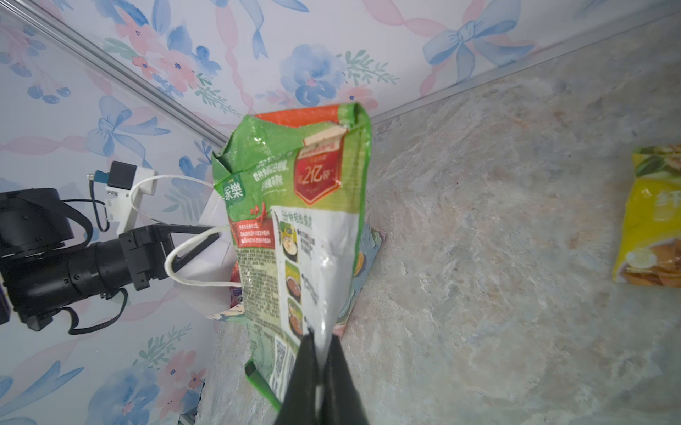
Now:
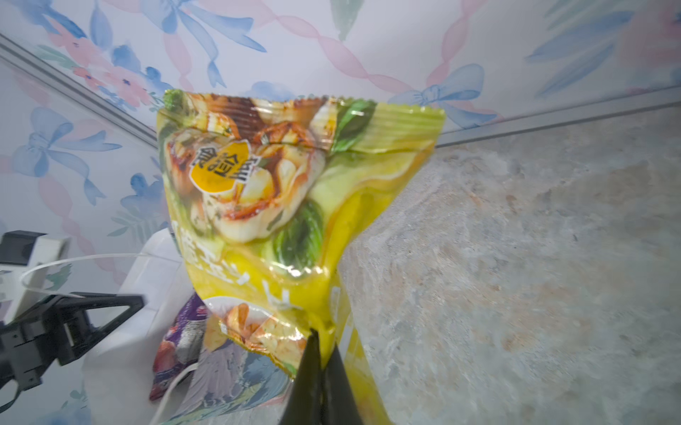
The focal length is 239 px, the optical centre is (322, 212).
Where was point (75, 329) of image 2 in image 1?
[167, 248]
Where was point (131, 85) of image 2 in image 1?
[182, 68]
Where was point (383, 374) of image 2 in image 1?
[443, 295]
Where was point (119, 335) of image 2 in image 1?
[201, 262]
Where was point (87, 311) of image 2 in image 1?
[174, 237]
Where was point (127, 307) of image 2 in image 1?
[204, 239]
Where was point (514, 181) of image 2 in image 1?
[561, 98]
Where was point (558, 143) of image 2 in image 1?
[604, 54]
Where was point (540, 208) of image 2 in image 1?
[591, 116]
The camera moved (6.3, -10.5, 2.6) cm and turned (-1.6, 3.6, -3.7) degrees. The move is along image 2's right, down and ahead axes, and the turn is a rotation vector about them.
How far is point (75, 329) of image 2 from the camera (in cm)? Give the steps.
Match in image 1: (167, 248)
Lens distortion: small, but non-square pixels can throw off triangulation
Depth by eye ~ 27.8 cm
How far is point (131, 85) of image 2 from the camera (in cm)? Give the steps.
Match in image 1: (182, 68)
Lens distortion: small, but non-square pixels can throw off triangulation
Depth by eye ~ 51.7 cm
